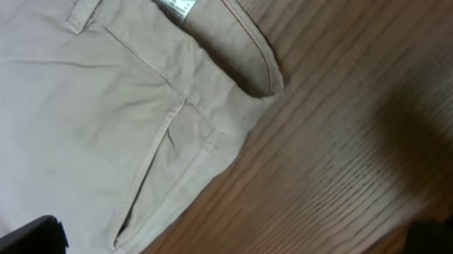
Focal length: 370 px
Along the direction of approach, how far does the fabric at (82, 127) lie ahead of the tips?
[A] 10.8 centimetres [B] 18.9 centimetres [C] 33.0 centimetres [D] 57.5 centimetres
[B]
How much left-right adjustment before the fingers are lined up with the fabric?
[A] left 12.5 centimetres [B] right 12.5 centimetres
[A]
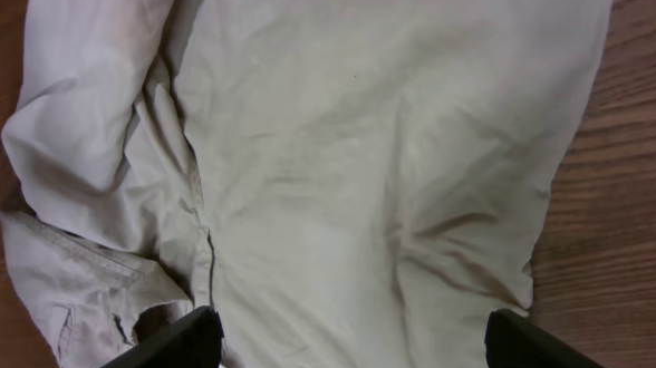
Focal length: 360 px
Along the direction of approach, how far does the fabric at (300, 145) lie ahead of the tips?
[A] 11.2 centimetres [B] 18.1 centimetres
[B]
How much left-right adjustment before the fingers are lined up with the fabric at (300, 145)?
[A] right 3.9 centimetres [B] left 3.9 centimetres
[B]
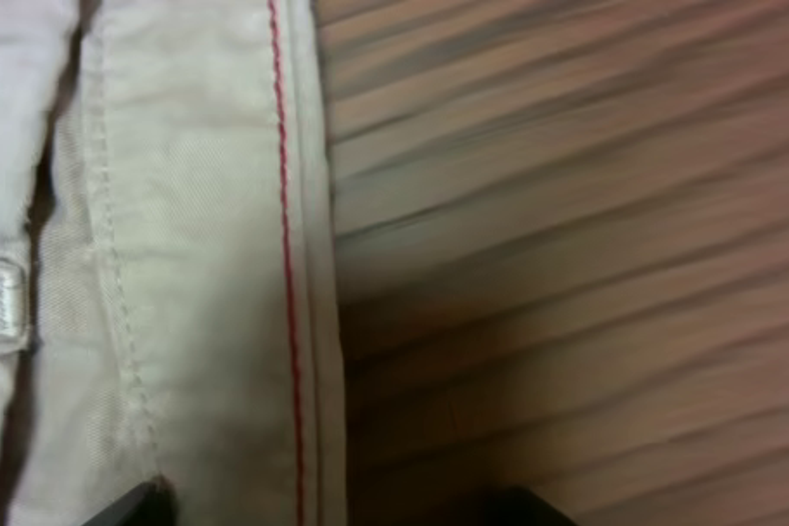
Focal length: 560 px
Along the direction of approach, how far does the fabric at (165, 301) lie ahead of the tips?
1.5 centimetres
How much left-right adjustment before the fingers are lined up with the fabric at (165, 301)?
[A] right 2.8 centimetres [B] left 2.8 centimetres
[B]
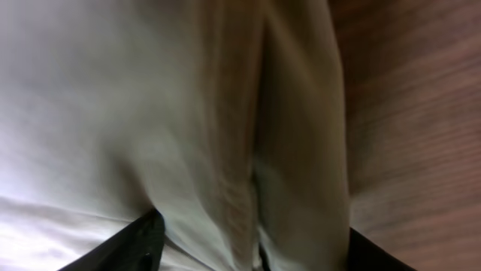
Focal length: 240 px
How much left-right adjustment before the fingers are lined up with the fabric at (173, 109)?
Left 2.0 centimetres
